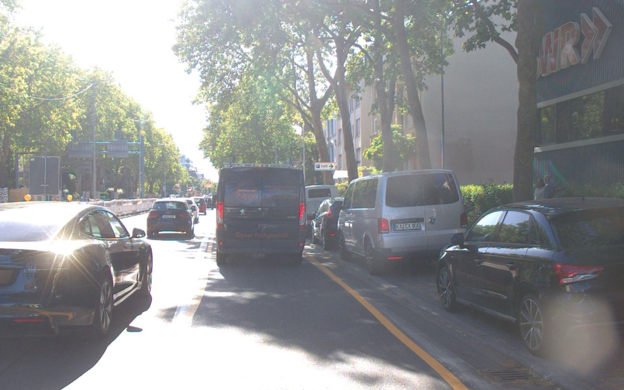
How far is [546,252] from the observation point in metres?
6.05

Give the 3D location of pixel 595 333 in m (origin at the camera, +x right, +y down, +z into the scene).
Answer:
(2.53, 1.18, 5.63)

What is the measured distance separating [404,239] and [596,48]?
13913 millimetres

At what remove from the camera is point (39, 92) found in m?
57.1

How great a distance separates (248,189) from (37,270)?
8037 mm

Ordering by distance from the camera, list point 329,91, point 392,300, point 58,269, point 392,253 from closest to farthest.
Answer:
point 58,269 < point 392,300 < point 392,253 < point 329,91

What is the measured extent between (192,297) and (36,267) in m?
4.26

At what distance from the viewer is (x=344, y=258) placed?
1555 centimetres

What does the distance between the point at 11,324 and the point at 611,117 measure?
824 inches

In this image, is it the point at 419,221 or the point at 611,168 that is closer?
the point at 419,221

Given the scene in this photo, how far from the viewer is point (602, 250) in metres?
5.76

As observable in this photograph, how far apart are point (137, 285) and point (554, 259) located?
577 centimetres

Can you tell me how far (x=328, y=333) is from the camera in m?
7.13

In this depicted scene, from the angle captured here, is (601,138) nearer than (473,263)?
No

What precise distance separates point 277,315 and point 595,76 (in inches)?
718

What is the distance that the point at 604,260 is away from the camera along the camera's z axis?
5.68 m

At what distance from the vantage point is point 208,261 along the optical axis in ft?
48.6

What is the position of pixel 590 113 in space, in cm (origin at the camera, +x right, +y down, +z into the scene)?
(994, -276, 2251)

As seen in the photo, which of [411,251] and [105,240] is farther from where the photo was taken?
[411,251]

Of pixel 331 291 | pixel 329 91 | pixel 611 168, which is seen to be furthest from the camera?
pixel 329 91

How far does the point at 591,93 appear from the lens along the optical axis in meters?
22.4

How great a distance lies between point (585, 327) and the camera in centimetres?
560

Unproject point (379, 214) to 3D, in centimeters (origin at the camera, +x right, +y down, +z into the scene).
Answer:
(126, 36, 1184)
